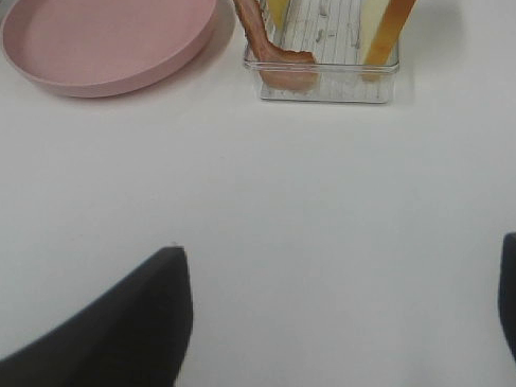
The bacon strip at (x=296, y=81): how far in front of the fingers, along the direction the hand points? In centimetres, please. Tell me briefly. The approach depth from the fingertips to the bacon strip at (x=296, y=81) is about 34.2 centimetres.
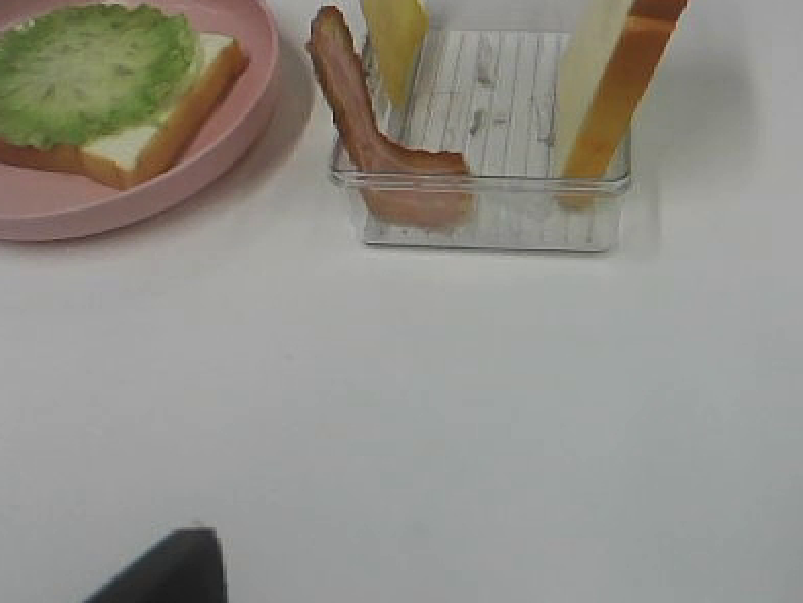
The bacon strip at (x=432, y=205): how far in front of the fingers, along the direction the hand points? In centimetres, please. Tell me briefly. The approach depth from the fingertips to the bacon strip at (x=432, y=205) is about 34.1 centimetres.
